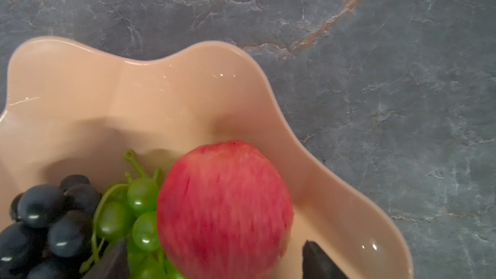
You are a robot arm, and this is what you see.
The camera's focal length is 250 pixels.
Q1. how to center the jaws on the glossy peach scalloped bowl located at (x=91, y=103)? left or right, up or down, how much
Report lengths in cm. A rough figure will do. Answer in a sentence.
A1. To face the glossy peach scalloped bowl head-on, the hand should translate 7 cm to the left and 3 cm up.

